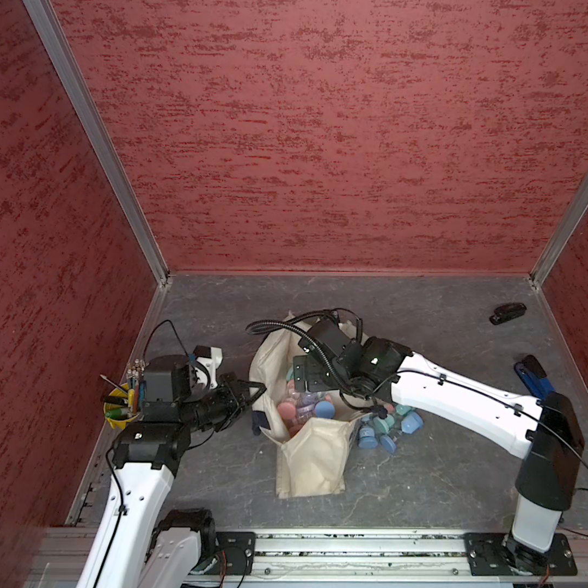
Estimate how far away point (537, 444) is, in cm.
44.1
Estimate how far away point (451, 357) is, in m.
1.05
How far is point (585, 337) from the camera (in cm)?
105.5
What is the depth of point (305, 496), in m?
0.82
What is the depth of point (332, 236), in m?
1.15
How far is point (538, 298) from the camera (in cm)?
123.1
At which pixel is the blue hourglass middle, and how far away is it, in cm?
(412, 422), 90.1 cm
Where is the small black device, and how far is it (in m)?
(503, 313), 1.100 m
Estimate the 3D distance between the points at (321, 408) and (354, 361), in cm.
28.3
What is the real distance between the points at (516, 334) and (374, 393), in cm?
72.0
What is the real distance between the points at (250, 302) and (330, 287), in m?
0.24
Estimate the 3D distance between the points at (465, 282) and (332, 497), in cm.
74.5
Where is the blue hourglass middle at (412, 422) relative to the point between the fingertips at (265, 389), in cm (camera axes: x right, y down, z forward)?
31.0, 10.5, 15.1
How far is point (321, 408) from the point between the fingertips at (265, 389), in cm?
15.1
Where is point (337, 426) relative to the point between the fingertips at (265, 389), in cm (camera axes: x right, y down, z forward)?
13.7, 5.1, -6.2
